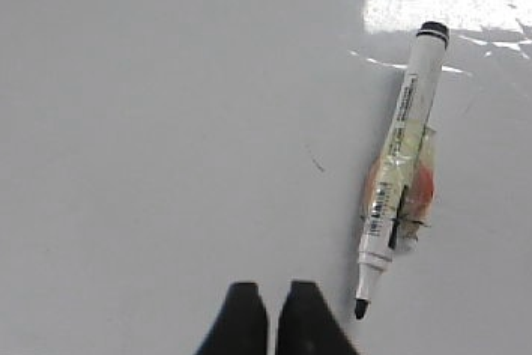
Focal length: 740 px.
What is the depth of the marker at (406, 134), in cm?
32.6
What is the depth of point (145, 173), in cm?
34.0
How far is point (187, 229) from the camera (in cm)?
33.0
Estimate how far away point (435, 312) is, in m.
0.318
